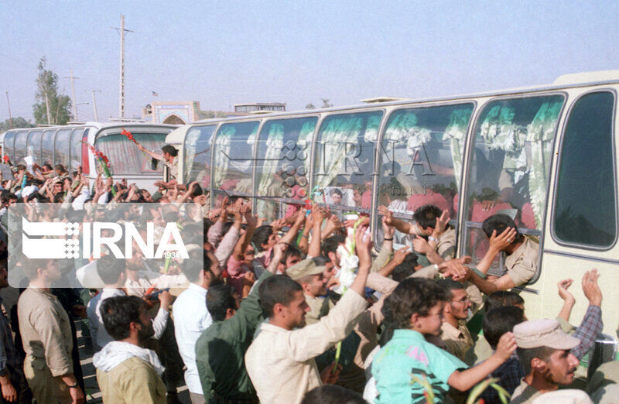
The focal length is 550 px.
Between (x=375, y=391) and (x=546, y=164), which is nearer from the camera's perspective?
(x=375, y=391)

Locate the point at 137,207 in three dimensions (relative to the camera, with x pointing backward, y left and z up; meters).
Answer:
(-10.12, 3.19, -0.11)

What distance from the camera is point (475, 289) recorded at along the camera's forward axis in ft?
15.0

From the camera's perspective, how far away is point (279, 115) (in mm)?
8531

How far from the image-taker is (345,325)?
276 centimetres

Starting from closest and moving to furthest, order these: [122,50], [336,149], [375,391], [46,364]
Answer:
[375,391], [46,364], [336,149], [122,50]

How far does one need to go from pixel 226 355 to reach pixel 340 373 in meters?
0.90

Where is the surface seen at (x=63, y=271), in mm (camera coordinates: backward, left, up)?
(-5090, 2296, -645)

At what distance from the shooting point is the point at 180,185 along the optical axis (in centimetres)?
1017

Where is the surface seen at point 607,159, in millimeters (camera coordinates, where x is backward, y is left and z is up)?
(-4449, -2423, 350)

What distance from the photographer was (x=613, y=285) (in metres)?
4.24

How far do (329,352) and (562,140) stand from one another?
2747 millimetres

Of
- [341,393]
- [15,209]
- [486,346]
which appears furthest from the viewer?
[15,209]

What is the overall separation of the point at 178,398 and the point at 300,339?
12.1 ft

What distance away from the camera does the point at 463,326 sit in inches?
157

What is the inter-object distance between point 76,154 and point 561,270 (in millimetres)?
16243

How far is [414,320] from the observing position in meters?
2.86

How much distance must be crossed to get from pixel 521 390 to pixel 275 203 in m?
5.76

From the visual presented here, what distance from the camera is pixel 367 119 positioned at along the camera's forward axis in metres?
6.95

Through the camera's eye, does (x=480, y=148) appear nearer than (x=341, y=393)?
No

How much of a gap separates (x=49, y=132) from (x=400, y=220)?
59.7ft

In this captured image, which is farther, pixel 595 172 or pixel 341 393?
pixel 595 172

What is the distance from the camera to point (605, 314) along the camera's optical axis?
429 cm
